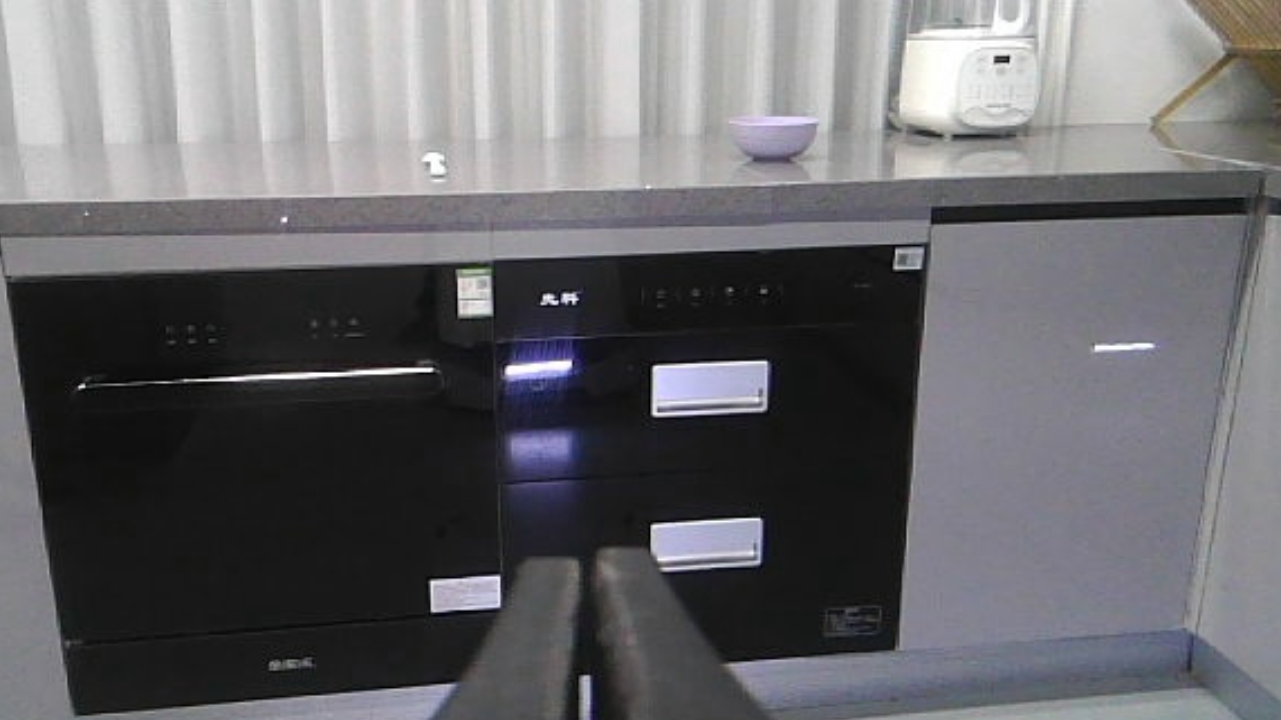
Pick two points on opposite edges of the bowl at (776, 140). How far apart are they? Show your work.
True size ≈ 11.2 cm
Endpoints: (734, 140), (813, 140)
Size in pixels = 813 - 734 = 79 px
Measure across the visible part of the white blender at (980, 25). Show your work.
True size ≈ 22.4 cm
Endpoints: (907, 17), (1036, 31)
Size in pixels = √((1036 - 907)² + (31 - 17)²) = 130 px
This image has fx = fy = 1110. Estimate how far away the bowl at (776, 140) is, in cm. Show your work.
Distance = focal length · true size / size in pixels = 1110 · 11.2 / 79 = 157.4 cm
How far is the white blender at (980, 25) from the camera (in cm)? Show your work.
Distance = focal length · true size / size in pixels = 1110 · 22.4 / 130 = 191.3 cm
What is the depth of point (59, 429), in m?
1.39
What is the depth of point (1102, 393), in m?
1.58
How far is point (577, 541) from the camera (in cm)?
155.2
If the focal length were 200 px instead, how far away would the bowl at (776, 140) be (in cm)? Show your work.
Distance = focal length · true size / size in pixels = 200 · 11.2 / 79 = 28.4 cm
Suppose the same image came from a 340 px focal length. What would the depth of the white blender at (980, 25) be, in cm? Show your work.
Distance = focal length · true size / size in pixels = 340 · 22.4 / 130 = 58.6 cm
